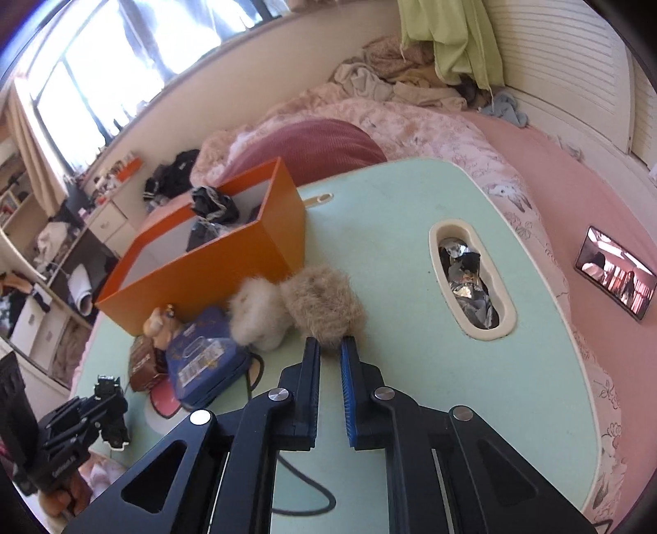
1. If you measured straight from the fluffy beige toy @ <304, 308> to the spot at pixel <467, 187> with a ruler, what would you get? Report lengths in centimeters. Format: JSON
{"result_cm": 19.6}
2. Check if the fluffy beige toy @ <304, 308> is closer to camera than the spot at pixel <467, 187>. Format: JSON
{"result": true}
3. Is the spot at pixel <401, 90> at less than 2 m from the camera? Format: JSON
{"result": true}
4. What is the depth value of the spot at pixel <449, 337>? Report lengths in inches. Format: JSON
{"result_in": 5.1}
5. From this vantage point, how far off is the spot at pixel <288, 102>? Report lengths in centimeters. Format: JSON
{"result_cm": 88.8}
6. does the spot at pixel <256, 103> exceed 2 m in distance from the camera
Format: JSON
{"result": false}
